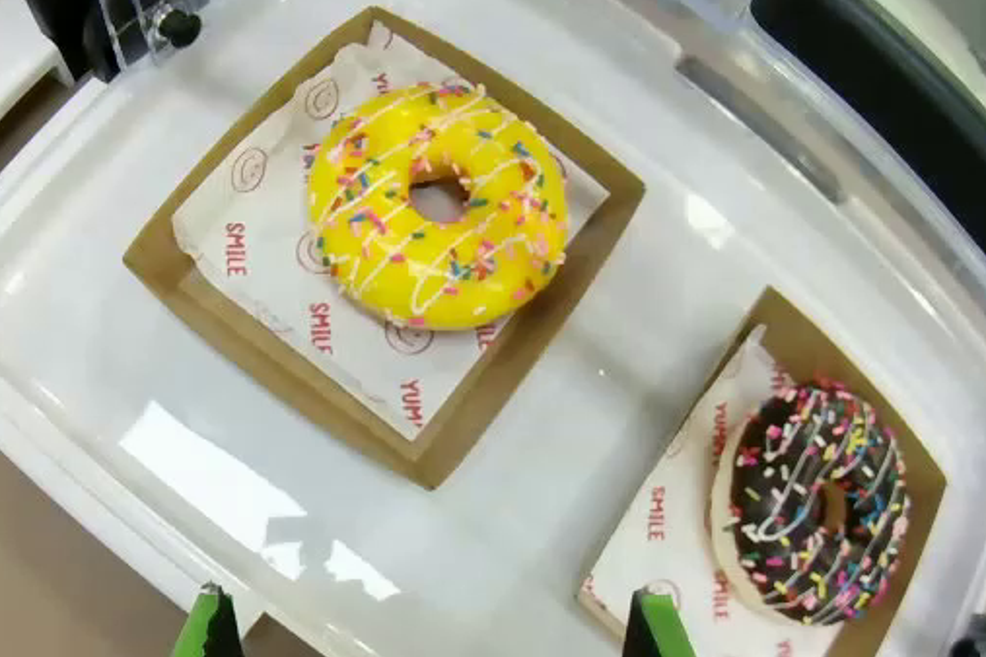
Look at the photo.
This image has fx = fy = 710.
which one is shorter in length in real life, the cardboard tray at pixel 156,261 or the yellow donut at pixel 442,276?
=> the yellow donut
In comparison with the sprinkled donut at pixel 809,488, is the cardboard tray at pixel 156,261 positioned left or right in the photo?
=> left
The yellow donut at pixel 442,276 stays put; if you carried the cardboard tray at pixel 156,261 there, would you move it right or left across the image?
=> right
